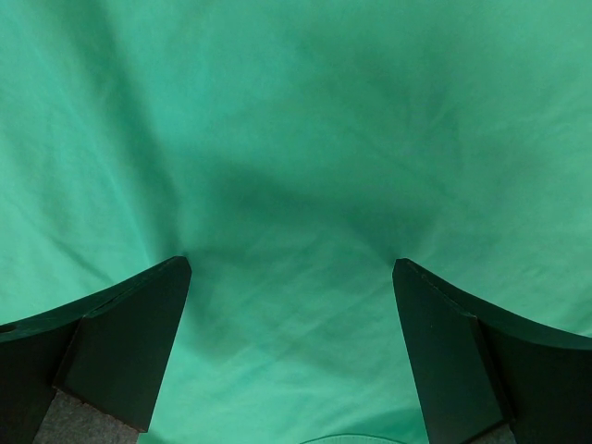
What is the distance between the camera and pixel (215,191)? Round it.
Depth: 14 centimeters.
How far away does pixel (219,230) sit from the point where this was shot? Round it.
15 centimeters.
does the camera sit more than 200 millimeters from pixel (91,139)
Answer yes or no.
no
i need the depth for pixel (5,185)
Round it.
It's roughly 14 centimeters from the lens.
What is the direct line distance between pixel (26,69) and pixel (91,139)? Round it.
Somewhere around 3 centimeters.
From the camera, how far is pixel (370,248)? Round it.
Pixel (370,248) sits about 15 centimeters away.
